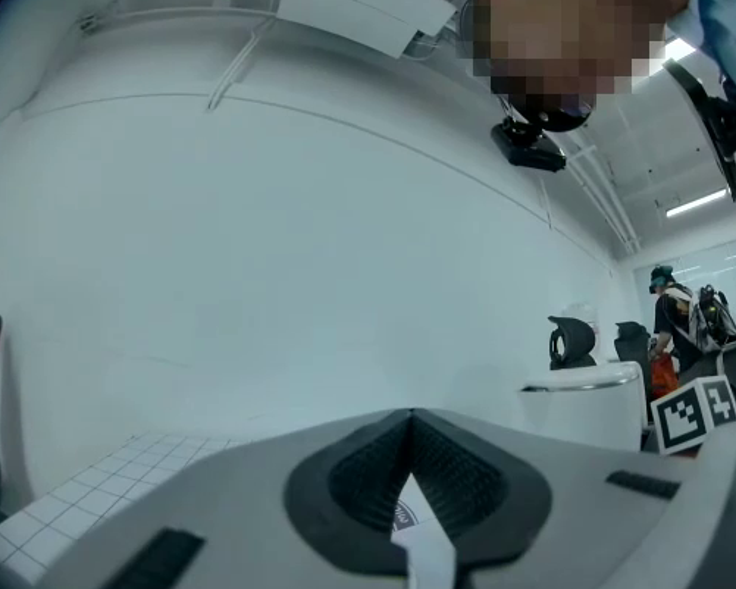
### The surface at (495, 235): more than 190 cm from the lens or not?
No.

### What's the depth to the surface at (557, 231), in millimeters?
1606

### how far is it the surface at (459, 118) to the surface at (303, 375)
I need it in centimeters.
203.9

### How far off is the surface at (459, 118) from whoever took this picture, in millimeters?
1404

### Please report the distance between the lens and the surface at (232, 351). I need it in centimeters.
62.0

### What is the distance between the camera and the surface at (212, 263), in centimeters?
65.3

